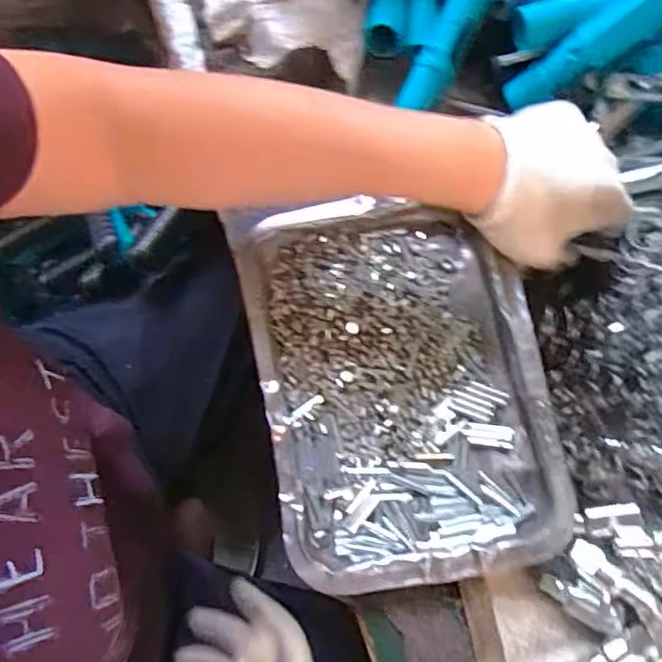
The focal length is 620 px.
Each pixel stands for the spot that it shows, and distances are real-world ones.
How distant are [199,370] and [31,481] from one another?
0.927 feet

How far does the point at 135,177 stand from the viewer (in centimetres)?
35.9

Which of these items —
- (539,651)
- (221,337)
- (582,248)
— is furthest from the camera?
(221,337)

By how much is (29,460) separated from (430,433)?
248mm

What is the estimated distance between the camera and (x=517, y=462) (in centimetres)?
41.0

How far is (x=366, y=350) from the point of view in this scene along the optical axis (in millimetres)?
437

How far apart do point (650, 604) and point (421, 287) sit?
0.25 metres

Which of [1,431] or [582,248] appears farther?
[582,248]

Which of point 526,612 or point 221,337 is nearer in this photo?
point 526,612

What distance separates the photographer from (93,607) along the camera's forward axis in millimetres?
323

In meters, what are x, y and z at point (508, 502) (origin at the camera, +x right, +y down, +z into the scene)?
(0.116, 0.112, 0.402)

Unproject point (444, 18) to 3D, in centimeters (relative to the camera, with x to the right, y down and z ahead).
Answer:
(8.4, -23.3, 45.8)

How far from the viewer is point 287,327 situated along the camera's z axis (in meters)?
0.44

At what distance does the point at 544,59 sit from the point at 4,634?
1.582 ft

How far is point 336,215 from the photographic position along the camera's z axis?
1.444 feet

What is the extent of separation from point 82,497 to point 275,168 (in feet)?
0.70

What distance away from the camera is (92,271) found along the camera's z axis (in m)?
0.63

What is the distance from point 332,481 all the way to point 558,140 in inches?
10.26

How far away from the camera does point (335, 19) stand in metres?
0.48

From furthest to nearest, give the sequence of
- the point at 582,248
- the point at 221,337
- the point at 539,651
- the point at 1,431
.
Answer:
the point at 221,337 → the point at 582,248 → the point at 539,651 → the point at 1,431

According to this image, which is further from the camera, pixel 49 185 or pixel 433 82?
pixel 433 82

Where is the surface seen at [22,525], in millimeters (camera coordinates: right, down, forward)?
(-151, 96, 302)

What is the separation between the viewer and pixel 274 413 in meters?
0.41
